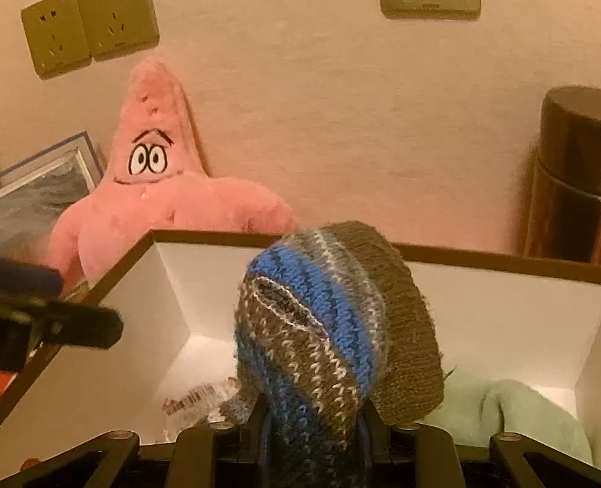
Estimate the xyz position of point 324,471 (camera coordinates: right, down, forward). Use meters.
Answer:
(0.006, 0.059, 0.110)

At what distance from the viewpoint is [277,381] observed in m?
0.120

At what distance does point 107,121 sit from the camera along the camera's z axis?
0.473 meters

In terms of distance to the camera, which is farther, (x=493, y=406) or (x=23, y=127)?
(x=23, y=127)

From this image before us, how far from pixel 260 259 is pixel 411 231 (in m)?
0.348

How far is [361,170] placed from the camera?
44.6cm

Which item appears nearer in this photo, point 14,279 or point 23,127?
point 14,279

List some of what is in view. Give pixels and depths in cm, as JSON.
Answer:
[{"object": "open white box", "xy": [501, 301], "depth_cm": 27.7}, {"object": "striped knitted sock", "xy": [329, 338], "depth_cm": 12.2}, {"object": "pale green soft cloth", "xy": [520, 412], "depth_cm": 23.2}]

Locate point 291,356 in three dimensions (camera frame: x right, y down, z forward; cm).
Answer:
(-0.2, 3.0, 12.1)

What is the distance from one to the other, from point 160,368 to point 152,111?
233 mm

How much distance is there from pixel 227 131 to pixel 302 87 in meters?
0.089

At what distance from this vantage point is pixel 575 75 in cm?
34.1

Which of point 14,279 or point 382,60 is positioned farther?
point 382,60

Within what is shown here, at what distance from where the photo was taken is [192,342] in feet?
1.340

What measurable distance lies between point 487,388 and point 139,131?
36.2 centimetres

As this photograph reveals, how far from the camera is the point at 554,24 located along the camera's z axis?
32.4 centimetres

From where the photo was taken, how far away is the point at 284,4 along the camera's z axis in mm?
374

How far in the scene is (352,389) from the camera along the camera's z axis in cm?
11.6
